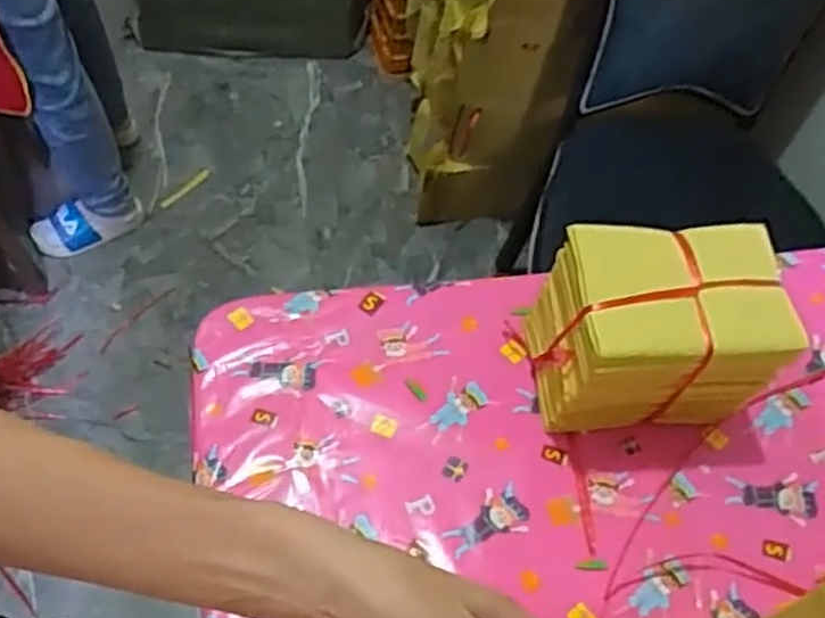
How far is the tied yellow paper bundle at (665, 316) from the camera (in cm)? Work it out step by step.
Edge pixels: (524, 339), (809, 341)
Physical size ≈ 24.2 cm
Size in the image = √((809 - 524)² + (341 - 339)²) = 285 px
Focal length ≈ 790 px
Distance = focal length × physical size / size in the image = 790 × 24.2 / 285 = 67.1 cm
